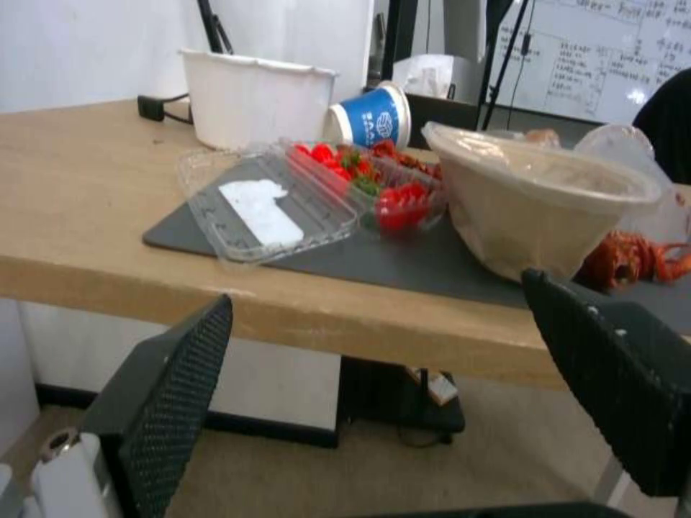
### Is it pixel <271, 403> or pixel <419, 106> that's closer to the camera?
Pixel <419, 106>

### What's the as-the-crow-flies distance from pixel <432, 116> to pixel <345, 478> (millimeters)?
762 mm

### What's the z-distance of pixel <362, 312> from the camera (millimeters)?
198 mm

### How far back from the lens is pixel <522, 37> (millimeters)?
2325 mm

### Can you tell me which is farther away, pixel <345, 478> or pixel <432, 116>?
Pixel <345, 478>

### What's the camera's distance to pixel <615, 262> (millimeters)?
245 mm

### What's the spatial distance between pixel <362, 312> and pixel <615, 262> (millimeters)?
187 mm

